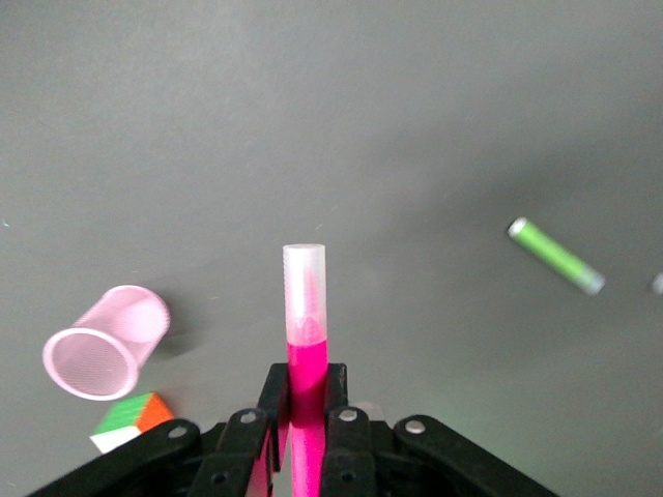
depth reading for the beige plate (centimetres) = no beige plate visible
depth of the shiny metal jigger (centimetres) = no shiny metal jigger in this image
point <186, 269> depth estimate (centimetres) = 47
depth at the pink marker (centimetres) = 14
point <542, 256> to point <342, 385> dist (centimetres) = 38
